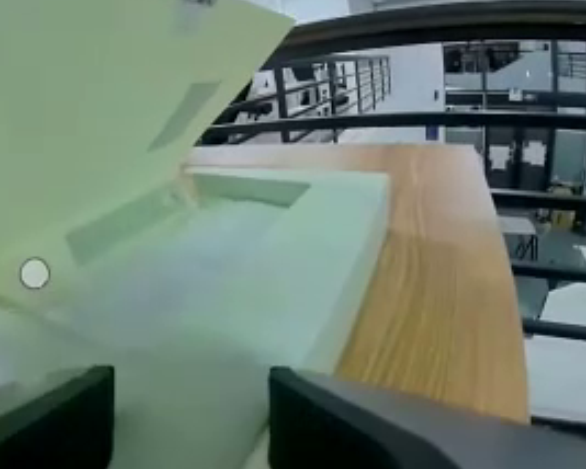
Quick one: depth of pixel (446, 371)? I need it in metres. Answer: roughly 0.20 m
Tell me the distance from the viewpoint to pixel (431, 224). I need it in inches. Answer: roughly 15 in
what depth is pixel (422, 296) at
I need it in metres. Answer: roughly 0.27 m
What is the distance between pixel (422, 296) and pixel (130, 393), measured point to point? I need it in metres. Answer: roughly 0.23 m
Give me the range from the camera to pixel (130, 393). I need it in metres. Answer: roughly 0.10 m
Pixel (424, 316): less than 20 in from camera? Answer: yes
